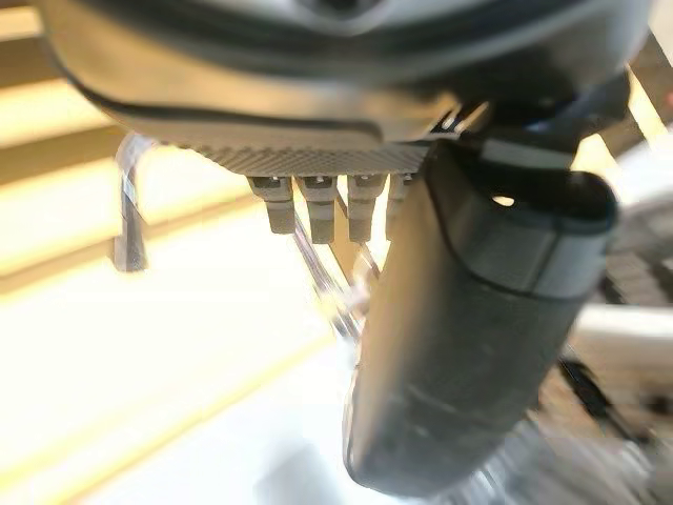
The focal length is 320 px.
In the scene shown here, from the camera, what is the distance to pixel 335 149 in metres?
0.072

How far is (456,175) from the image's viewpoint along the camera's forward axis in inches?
2.02

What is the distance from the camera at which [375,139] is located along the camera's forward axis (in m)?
0.061

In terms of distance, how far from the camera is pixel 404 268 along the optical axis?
63 mm

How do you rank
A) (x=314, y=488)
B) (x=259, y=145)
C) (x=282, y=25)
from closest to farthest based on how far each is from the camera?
(x=282, y=25), (x=259, y=145), (x=314, y=488)

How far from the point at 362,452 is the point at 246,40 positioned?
0.310ft

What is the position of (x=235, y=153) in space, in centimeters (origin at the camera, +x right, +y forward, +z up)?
(-2.7, 7.4, 2.6)

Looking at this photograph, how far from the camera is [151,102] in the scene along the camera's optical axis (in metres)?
0.053

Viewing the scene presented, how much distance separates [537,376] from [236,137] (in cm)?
7.5

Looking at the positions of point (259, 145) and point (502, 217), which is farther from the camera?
point (259, 145)

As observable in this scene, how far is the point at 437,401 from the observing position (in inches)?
2.63

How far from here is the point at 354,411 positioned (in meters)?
0.088

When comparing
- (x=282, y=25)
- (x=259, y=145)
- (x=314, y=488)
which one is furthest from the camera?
(x=314, y=488)

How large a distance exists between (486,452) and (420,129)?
7.3 centimetres

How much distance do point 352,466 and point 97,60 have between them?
0.107 meters

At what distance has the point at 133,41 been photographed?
0.045 m

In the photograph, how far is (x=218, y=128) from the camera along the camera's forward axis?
0.060 meters

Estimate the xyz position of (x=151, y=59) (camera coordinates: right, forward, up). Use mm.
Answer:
(-29, 47, 30)

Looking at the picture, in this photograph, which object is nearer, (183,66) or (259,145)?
(183,66)

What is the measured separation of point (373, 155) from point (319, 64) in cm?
3.2

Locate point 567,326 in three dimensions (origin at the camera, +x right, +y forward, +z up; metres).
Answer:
(0.038, 0.057, -0.011)
